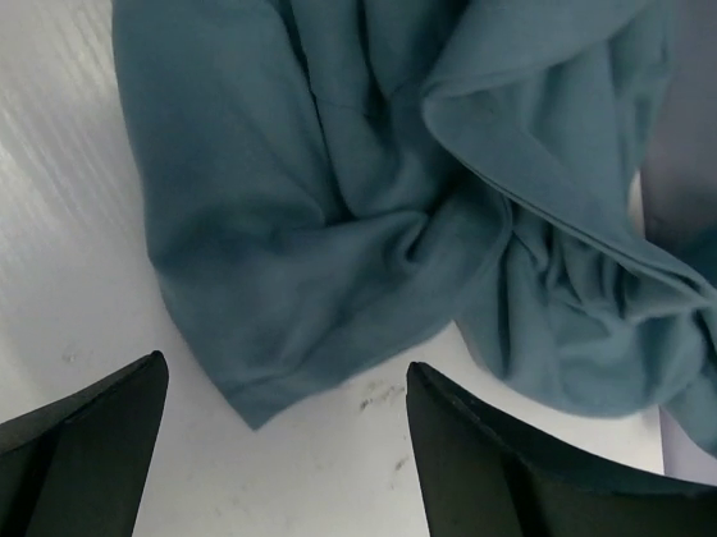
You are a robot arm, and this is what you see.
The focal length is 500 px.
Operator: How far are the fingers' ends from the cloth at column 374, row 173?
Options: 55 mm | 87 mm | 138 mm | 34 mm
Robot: 87 mm
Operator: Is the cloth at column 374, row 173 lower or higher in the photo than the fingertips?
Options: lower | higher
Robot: higher
